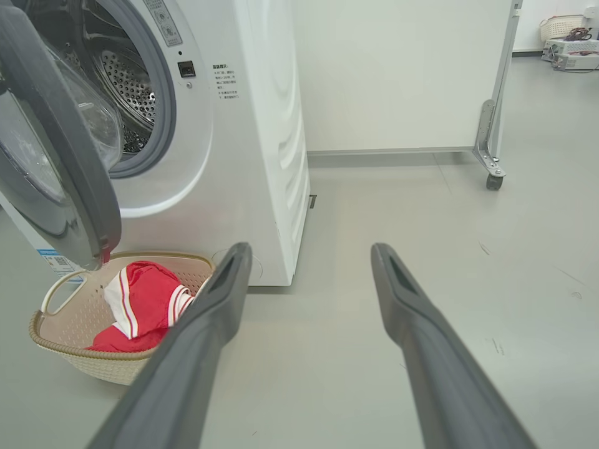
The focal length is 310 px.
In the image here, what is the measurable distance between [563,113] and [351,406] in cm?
167.7

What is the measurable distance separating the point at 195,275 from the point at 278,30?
1.656 ft

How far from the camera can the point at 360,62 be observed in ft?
3.02

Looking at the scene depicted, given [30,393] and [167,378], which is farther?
[30,393]

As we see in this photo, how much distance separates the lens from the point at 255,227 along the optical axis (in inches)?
22.34

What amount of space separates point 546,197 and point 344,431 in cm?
87.0

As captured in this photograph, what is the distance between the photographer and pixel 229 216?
0.56 meters

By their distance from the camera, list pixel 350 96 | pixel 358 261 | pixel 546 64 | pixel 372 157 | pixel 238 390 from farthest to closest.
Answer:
pixel 546 64, pixel 372 157, pixel 350 96, pixel 358 261, pixel 238 390

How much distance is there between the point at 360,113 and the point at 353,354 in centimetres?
76.2

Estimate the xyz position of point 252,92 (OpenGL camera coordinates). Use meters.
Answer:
(-0.066, 0.183, -0.440)

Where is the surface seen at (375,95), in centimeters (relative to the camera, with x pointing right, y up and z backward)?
(23.3, 39.4, -97.0)

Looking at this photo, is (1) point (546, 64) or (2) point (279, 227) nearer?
(2) point (279, 227)

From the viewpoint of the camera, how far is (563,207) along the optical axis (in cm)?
81.4

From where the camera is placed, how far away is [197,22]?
15.63 inches

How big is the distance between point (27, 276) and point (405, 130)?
120.9 centimetres

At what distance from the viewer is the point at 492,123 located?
961mm

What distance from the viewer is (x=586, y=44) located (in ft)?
7.29

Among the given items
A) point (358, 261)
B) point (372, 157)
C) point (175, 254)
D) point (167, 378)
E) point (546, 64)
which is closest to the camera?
point (167, 378)

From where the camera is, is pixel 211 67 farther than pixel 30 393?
No

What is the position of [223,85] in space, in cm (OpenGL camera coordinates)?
(-10.5, 19.1, -43.5)

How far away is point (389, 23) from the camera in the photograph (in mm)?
855

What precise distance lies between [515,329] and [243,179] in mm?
558

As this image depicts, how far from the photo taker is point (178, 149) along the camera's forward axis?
517 mm
